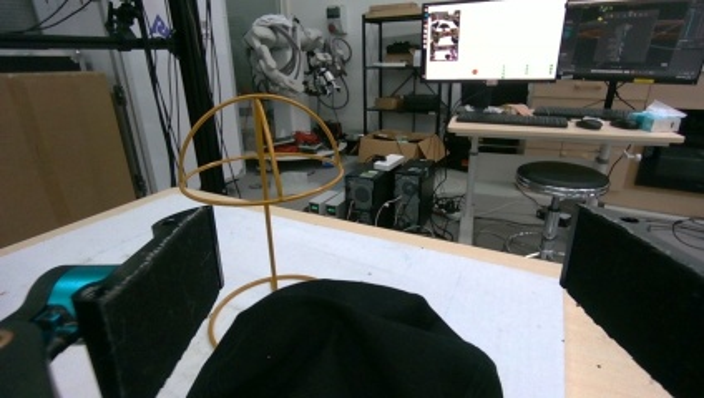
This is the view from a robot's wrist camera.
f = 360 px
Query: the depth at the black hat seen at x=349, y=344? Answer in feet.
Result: 0.6 ft
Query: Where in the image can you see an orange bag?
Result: not in this picture
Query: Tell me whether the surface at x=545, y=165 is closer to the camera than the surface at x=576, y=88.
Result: yes
